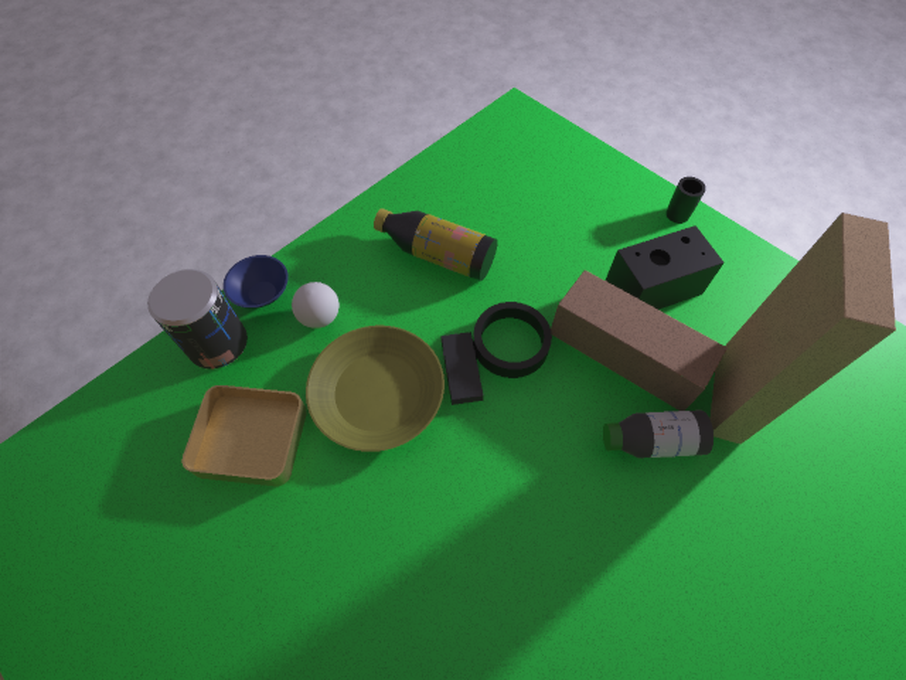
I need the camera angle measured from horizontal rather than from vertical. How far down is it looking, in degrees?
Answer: 61
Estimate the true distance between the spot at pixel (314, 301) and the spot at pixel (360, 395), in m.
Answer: 0.13
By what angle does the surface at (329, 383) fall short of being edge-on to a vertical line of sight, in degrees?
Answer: 57
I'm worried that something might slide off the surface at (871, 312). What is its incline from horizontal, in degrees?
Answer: 0
